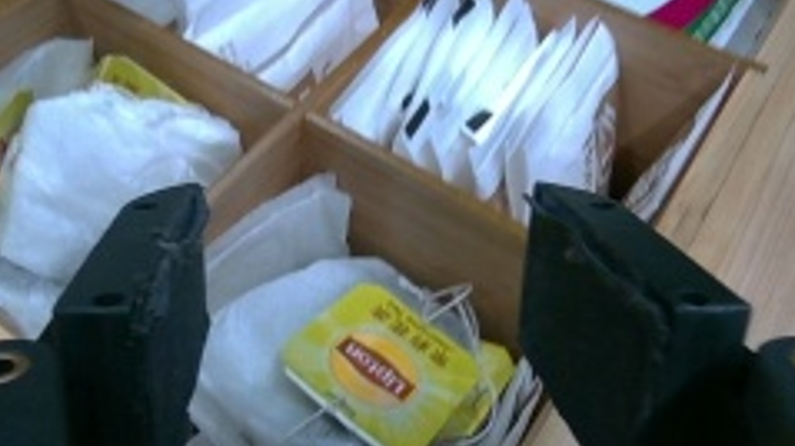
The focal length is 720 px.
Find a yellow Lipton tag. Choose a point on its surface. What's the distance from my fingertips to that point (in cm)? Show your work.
Where the fingertips would meet: pixel (348, 228), depth ≈ 10.8 cm
Yellow Lipton tag: pixel (370, 361), depth ≈ 12.4 cm
Forward = object depth - fingertip depth = 12.4 - 10.8 = 1.6 cm
Right of the fingertips ≈ 0.5 cm
Down from the fingertips ≈ 2.2 cm
Straight-line distance = √(forward² + right² + down²) = √(1.6² + 0.5² + 2.2²) = 2.8 cm
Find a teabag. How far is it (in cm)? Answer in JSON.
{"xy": [108, 148], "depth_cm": 14.2}
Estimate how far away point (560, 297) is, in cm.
8.6
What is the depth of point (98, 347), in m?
0.07
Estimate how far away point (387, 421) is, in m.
0.12
